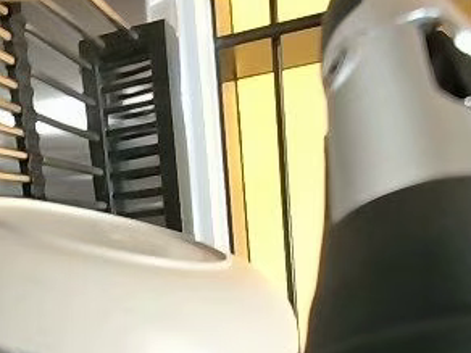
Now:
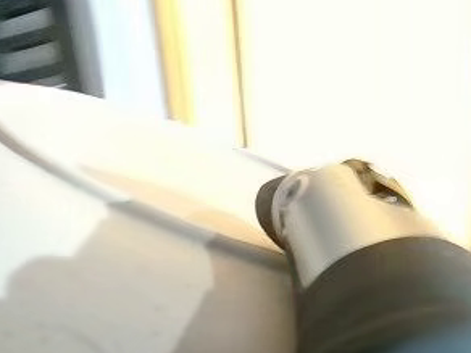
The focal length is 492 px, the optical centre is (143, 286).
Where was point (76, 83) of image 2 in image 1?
[168, 199]
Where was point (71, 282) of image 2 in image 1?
[190, 249]
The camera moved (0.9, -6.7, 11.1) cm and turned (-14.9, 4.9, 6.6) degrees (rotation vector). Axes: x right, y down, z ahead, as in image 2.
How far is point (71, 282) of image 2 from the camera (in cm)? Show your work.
In image 1: (190, 249)
Lens distortion: small
Without the rotation = (190, 249) rotated by (14.9, -4.9, -6.6) degrees = (137, 112)
Parallax in y = 112 − 282 = -170 px
Pixels from centre = 112 − 286 = -174 px
Depth = (focal length × move down − pixels from centre × move ahead) ÷ parallax = (492 × (-6.7) − (-174) × 11.1) ÷ (-170) = (-3296.4 − (-1931.4)) ÷ (-170) = -1365 ÷ (-170) = 8.0 cm
